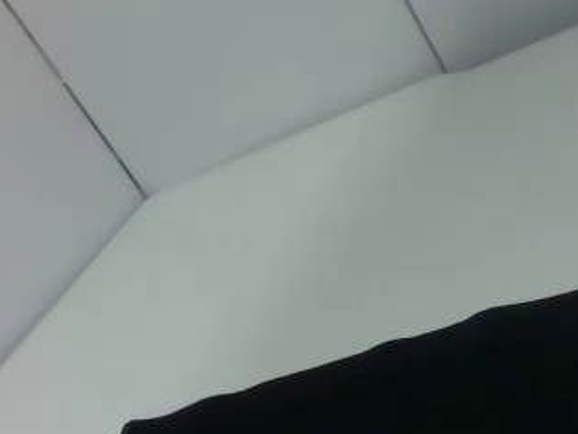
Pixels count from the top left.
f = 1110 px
Input: depth from camera for the pale wall panels at 60,23
Report lengths in inches. Tell me briefly.
Output: It's 43.5in away.
Input: How far does the camera sit from the surface at 264,2, in inches? Tell me briefly.
Output: The surface at 264,2 sits about 40.2in away.
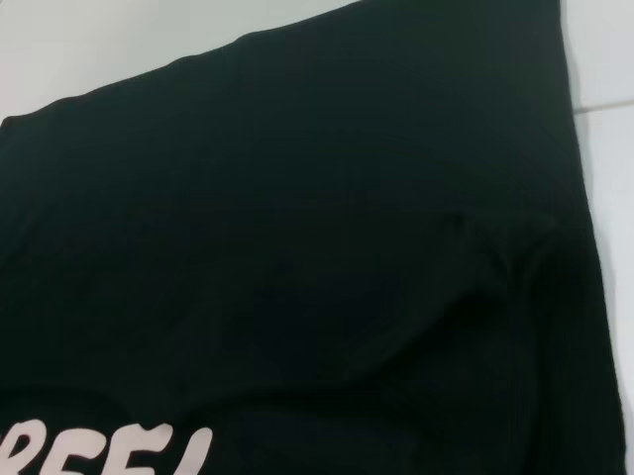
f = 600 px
Input: depth from camera for the surface at 164,170
Report lengths in inches. Tell me briefly.
Output: It's 17.0in away.
Input: How far does the camera sit from the surface at 576,332, in inches? Tell me briefly.
Output: The surface at 576,332 sits about 9.4in away.
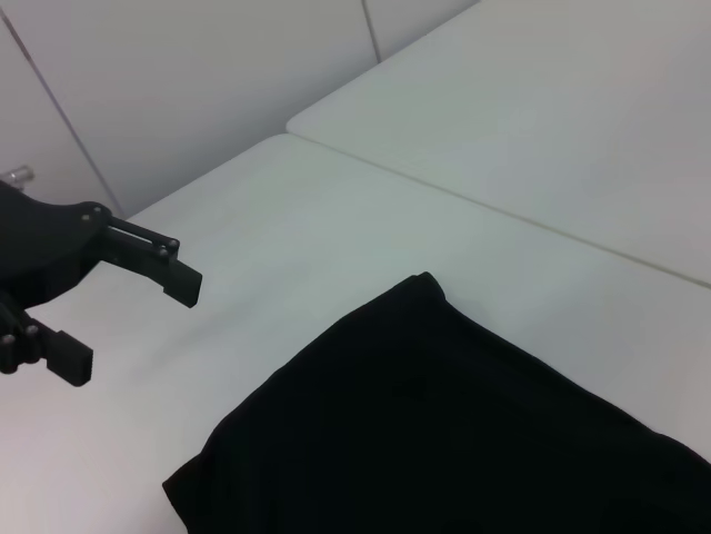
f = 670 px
Input: depth from camera for the desk at 533,134
Report lengths in inches. Tell me briefly.
Output: It's 25.0in away.
Input: How far does the camera sit from the surface at 40,512, in inches? Tell me briefly.
Output: The surface at 40,512 sits about 17.6in away.
